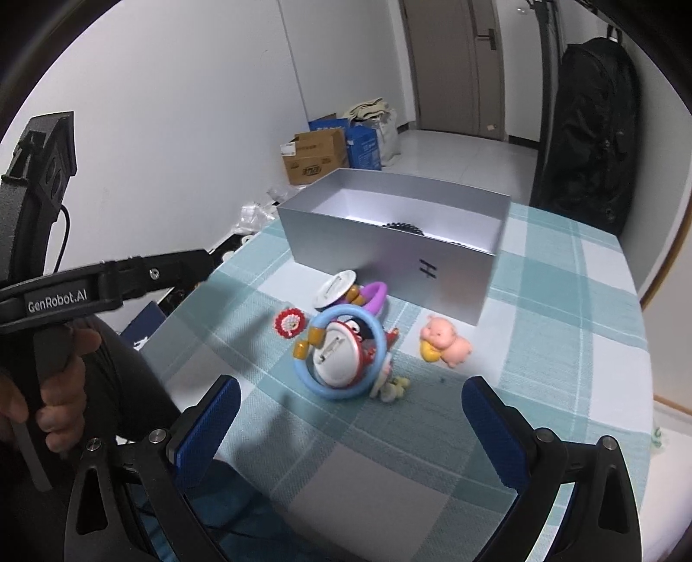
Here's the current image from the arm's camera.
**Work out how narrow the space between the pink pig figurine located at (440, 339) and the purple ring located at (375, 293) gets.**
2.7 centimeters

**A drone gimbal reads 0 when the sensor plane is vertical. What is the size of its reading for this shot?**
42°

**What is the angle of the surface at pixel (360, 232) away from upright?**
1°

